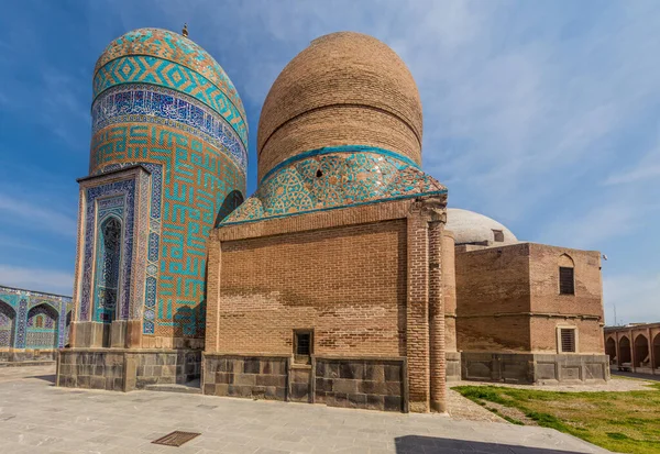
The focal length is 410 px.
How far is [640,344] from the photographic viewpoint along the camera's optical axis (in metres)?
25.9

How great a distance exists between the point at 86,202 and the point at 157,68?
457cm

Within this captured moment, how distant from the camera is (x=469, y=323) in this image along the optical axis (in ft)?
51.9

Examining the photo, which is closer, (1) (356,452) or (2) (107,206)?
(1) (356,452)

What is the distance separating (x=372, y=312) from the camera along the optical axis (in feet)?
24.9

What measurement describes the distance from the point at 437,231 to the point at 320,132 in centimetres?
412

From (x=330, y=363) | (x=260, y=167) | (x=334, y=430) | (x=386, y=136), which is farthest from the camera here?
(x=260, y=167)

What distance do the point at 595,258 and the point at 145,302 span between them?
52.2ft

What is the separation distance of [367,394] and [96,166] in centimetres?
1022

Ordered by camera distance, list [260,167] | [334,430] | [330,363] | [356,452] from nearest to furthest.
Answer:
[356,452], [334,430], [330,363], [260,167]

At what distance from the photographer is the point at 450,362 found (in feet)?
45.4

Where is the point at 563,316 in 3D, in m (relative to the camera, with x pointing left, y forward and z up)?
(-8.46, 14.68, -3.22)

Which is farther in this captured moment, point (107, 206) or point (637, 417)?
point (107, 206)

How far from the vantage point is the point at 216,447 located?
4938mm

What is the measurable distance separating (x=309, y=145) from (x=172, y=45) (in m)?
6.57

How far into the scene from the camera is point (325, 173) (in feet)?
30.5

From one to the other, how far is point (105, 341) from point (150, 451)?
23.7 ft

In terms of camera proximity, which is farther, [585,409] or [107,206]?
[107,206]

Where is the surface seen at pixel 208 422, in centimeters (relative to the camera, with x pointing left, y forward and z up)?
(186, 620, -299)

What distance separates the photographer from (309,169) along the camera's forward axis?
31.3 feet

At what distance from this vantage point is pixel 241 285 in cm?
907

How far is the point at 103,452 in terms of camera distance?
15.9ft

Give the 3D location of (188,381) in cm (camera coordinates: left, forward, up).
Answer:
(378, 1084, -415)
